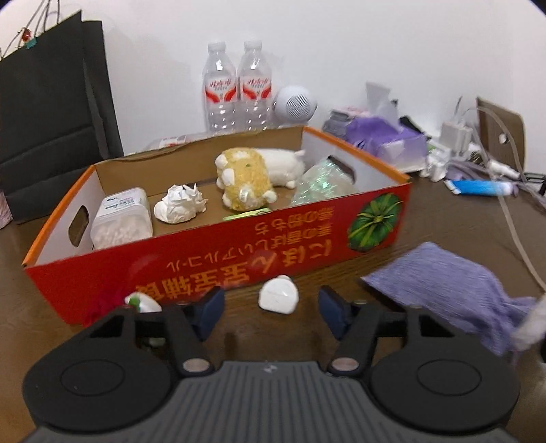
the small white case measured width - 2.9 cm
the round white speaker depth - 42.9 cm
far object the purple drawstring pouch vs the red cardboard box - the red cardboard box
